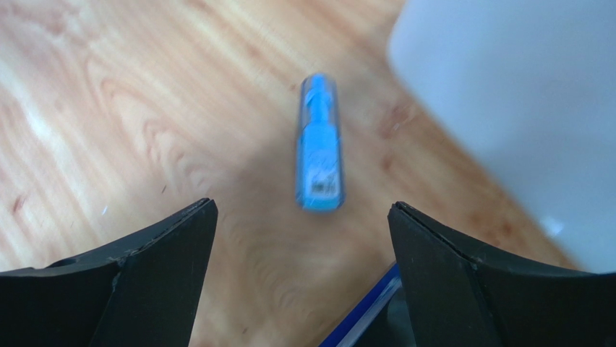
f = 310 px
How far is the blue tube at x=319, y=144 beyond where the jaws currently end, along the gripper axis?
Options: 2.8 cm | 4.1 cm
4.1 cm
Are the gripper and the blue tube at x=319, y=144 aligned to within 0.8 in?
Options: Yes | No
Yes
